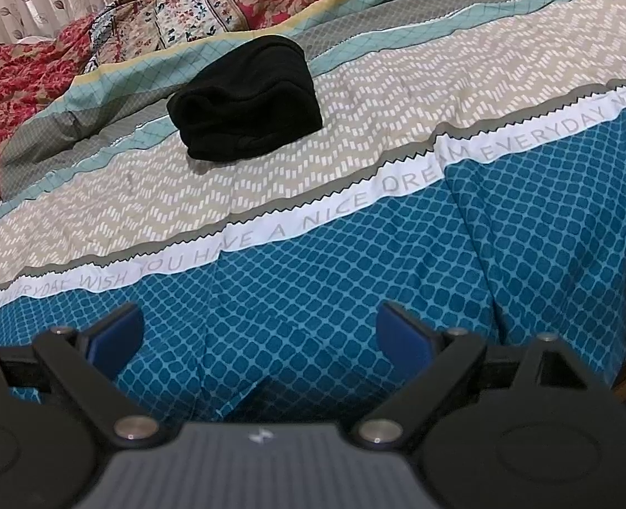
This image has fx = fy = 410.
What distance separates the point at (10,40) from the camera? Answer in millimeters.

About 1111mm

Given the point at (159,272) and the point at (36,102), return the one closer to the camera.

The point at (159,272)

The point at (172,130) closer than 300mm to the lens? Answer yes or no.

No

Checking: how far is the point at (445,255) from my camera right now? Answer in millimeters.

About 277mm

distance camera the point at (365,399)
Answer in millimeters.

About 253mm

